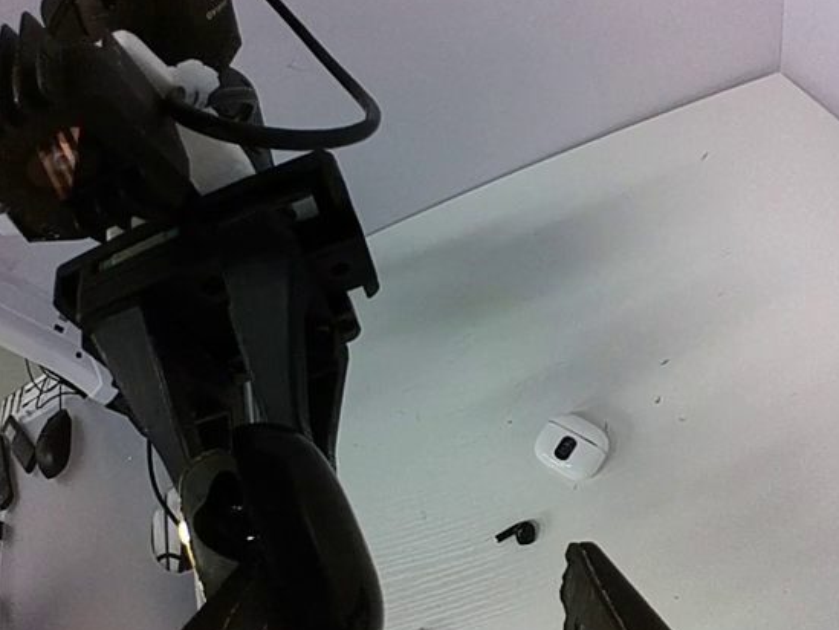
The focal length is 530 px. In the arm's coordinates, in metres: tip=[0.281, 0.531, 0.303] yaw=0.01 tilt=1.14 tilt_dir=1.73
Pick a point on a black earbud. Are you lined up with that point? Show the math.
Black earbud: at (524, 531)
Spot straight below the gripper: (562, 624)
Offset right in the picture ≈ -0.020 m
Offset up in the picture ≈ 0.075 m
Picture right, in the arm's axes = (cos(yaw), sin(yaw)) = (cos(0.01), sin(0.01)) = (1.000, 0.010)
Picture up, in the arm's axes = (-sin(yaw), cos(yaw)) = (-0.010, 1.000)
Move = offset right * picture right + offset up * picture up = -0.020 * (1.000, 0.010) + 0.075 * (-0.010, 1.000) = (-0.021, 0.075) m
New position = tip + move = (0.281, 0.531) + (-0.021, 0.075) = (0.260, 0.606) m
Distance to move = sqrt((-0.021)^2 + 0.075^2) = 0.078 m
Lined up (within 0.02 m)? 0.078 >= 0.02, so no
